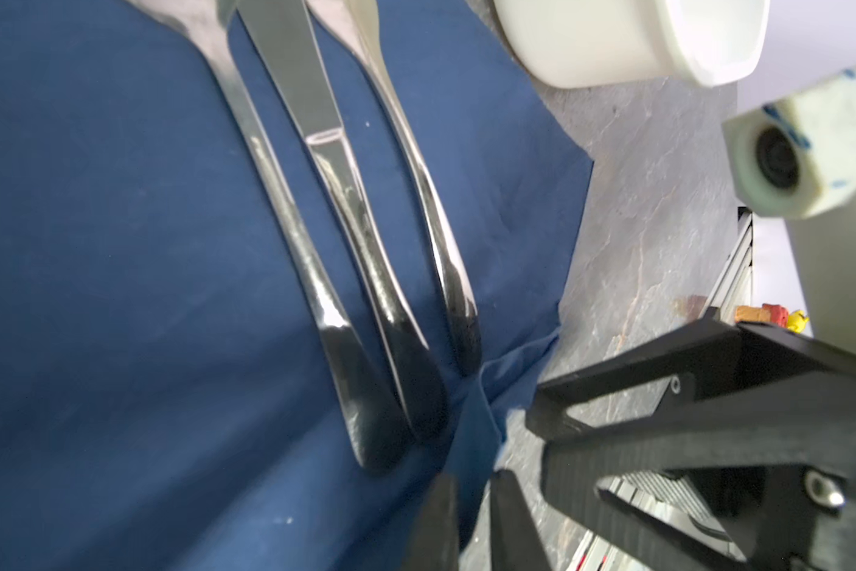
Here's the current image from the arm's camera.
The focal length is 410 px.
Prompt: Determine whether the white dish at column 697, row 0 or the dark blue paper napkin at column 66, row 220 is closer to the gripper's fingertip.
Response: dark blue paper napkin

